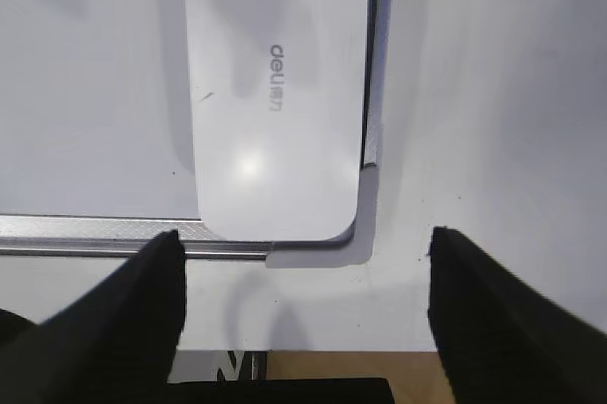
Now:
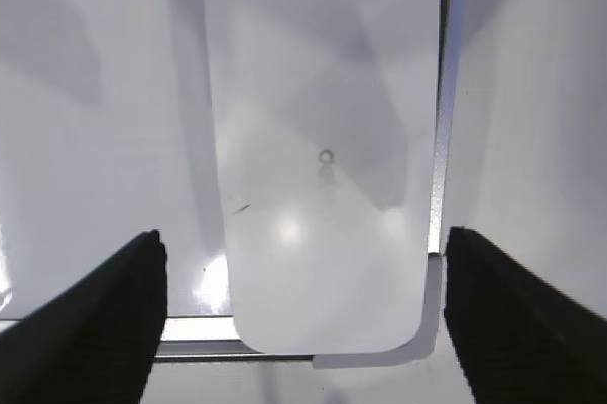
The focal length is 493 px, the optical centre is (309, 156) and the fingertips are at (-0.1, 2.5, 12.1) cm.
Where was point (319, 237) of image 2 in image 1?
[271, 125]
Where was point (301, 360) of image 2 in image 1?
[257, 260]
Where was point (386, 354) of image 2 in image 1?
[330, 252]
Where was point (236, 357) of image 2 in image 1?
[199, 255]
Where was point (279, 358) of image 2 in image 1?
[237, 257]
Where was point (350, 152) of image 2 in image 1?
[297, 49]
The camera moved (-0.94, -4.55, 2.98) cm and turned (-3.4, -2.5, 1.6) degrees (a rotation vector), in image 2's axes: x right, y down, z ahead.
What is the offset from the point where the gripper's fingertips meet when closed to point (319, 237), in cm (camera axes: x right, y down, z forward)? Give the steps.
Match in image 1: (271, 125)
Lens distortion: small
With the camera's turn undone = (271, 125) rotated by (3.4, 2.5, -1.6) degrees = (291, 96)
Parallax in y = 96 − 237 = -141 px
Pixels from centre = 96 − 156 = -60 px
Depth = (focal length × move down − pixels from centre × move ahead) ÷ parallax = (493 × (-4.55) − (-60) × 2.98) ÷ (-141) = (-2243.15 − (-178.8)) ÷ (-141) = -2064.35 ÷ (-141) = 14.6 cm
Right of the camera = (x − centre x) × depth ÷ focal length = (319 − 309) × 14.6 ÷ 493 = 0.3 cm
Down from the camera = (y − centre y) × depth ÷ focal length = (237 − 156) × 14.6 ÷ 493 = 2.4 cm
Offset = (right, down, depth) − fingertips = (0.3, 2.4, 14.6) − (-0.1, 2.5, 12.1) = (0.4, -0.1, 2.5) cm
Would closing now pinch that exact spot? no
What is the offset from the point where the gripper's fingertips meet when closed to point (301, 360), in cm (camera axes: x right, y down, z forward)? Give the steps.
Match in image 1: (257, 260)
Lens distortion: small
With the camera's turn undone = (257, 260) rotated by (3.4, 2.5, -1.6) degrees = (282, 231)
Parallax in y = 231 − 360 = -129 px
Pixels from centre = 231 − 156 = 75 px
Depth = (focal length × move down − pixels from centre × move ahead) ÷ parallax = (493 × (-4.55) − 75 × 2.98) ÷ (-129) = (-2243.15 − 223.5) ÷ (-129) = -2466.65 ÷ (-129) = 19.1 cm
Right of the camera = (x − centre x) × depth ÷ focal length = (301 − 309) × 19.1 ÷ 493 = -0.3 cm
Down from the camera = (y − centre y) × depth ÷ focal length = (360 − 156) × 19.1 ÷ 493 = 7.9 cm
Offset = (right, down, depth) − fingertips = (-0.3, 7.9, 19.1) − (-0.1, 2.5, 12.1) = (-0.2, 5.4, 7.0) cm
Would closing now pinch that exact spot? no
